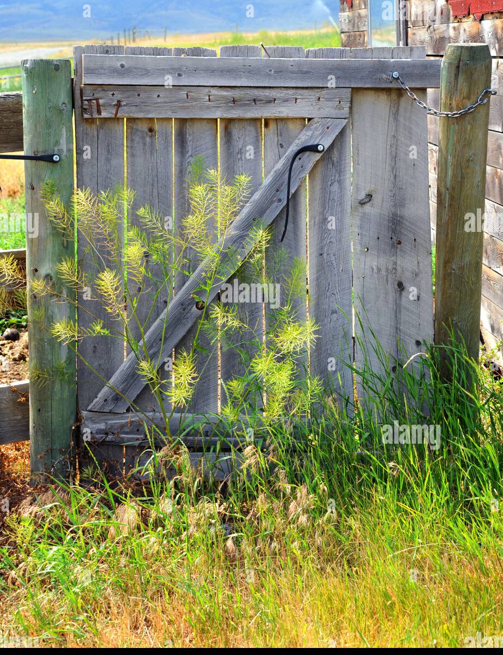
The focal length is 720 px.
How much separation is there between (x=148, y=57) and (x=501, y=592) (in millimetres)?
2472

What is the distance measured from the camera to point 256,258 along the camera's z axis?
325 centimetres

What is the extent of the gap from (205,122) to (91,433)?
1517mm

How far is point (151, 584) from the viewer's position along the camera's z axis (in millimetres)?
2610

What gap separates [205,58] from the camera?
3.05 m

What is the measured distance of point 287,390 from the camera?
3.34m

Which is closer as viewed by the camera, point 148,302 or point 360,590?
point 360,590

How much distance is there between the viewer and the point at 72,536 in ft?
9.87

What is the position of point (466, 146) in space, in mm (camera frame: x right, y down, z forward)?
(951, -799, 3182)

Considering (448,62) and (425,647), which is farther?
(448,62)

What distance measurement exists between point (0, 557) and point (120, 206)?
5.15ft

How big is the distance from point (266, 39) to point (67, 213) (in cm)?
8225

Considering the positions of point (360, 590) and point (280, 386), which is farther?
point (280, 386)

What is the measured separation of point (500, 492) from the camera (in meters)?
2.93

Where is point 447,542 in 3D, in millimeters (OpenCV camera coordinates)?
(699, 768, 2582)

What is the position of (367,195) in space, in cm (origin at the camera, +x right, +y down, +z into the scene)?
(53, -61, 331)

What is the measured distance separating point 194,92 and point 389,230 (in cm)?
108

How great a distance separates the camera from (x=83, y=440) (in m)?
3.38

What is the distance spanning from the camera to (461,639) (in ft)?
7.45

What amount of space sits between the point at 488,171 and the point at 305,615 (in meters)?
3.47

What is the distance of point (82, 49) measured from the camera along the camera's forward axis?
3.13 m
